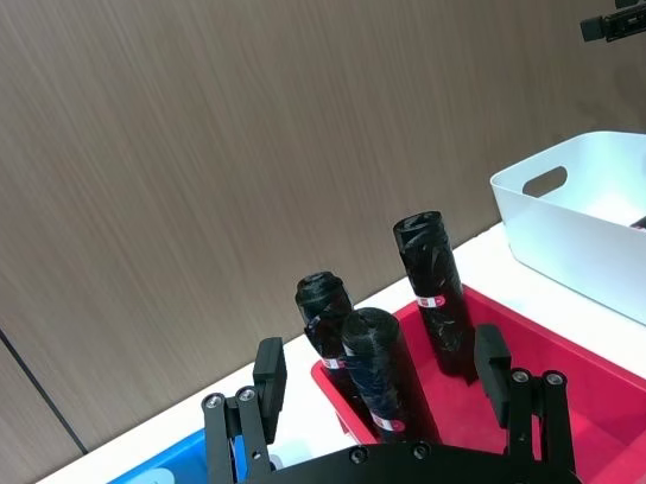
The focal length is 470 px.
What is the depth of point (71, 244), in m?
0.475
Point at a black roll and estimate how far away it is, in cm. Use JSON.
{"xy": [378, 360], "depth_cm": 29.4}
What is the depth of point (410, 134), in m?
0.630
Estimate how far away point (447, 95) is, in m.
0.645
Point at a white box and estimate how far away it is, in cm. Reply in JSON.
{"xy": [570, 234], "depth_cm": 47.2}
